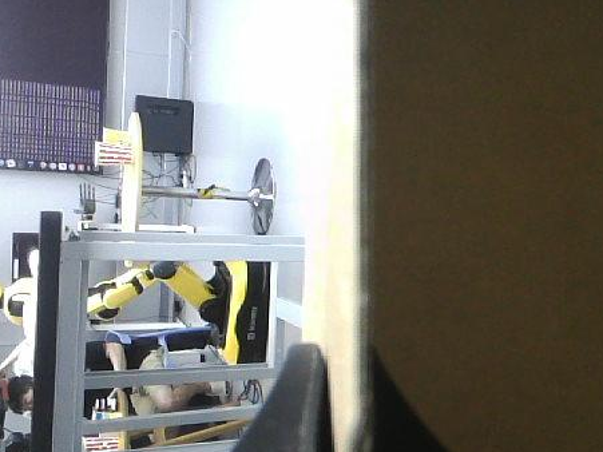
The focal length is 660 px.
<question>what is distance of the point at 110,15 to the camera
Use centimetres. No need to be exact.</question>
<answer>578 cm</answer>
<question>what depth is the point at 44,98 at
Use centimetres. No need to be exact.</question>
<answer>567 cm</answer>
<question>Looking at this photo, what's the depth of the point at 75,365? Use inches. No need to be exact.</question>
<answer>68 in</answer>
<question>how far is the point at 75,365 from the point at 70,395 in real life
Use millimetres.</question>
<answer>75 mm</answer>
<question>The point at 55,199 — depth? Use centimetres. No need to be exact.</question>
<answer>569 cm</answer>
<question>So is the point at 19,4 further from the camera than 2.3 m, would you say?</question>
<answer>yes</answer>
